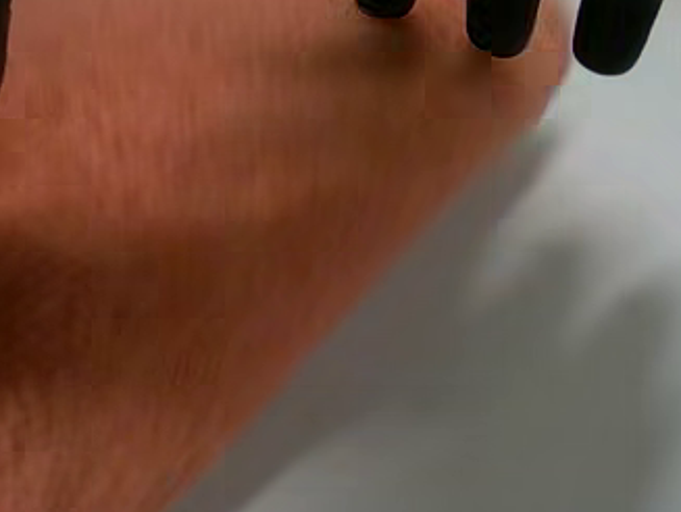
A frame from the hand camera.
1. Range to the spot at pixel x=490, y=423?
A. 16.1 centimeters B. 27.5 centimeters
A
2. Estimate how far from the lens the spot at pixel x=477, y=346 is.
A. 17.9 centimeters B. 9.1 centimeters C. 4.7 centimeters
A
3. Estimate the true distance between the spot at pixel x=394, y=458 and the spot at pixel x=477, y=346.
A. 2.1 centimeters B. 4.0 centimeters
B
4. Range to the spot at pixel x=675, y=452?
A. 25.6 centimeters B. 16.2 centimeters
B
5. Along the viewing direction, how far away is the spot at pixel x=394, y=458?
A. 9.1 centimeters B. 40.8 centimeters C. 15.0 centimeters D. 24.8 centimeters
C
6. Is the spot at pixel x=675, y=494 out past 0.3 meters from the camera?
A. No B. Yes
A
